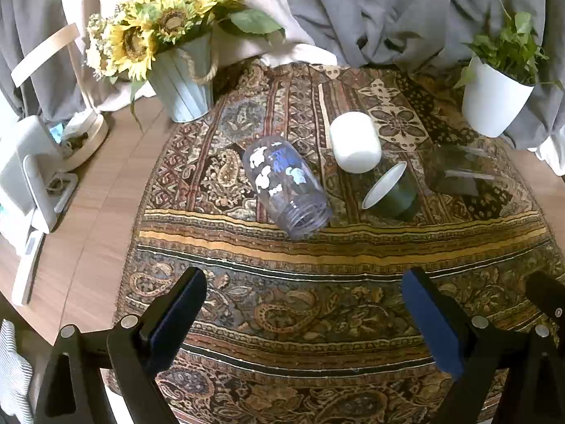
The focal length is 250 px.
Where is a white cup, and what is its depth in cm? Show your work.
Location: (355, 141)
Opposite edges: (345, 113), (365, 172)
Size in the image = √((365 - 345)² + (172 - 113)²) = 62 px
Actual size ≈ 8.5 cm
Depth = focal length · actual size / size in the image = 250 · 8.5 / 62 = 34.3 cm
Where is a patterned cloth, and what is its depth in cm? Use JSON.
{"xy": [305, 349], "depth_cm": 21.9}
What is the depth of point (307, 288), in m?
0.258
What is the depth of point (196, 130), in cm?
42.7
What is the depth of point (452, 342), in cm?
6.1
